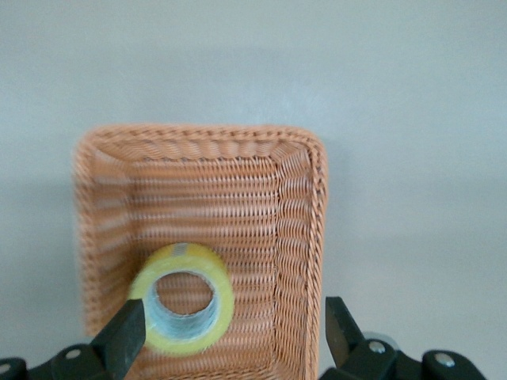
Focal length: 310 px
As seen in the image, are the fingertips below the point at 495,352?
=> No.
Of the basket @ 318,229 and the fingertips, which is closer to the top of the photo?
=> The basket @ 318,229 is nearer the top of the photo than the fingertips.
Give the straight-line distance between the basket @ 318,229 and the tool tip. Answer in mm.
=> The Euclidean distance from the gripper fingertips to the basket @ 318,229 is 165 mm.
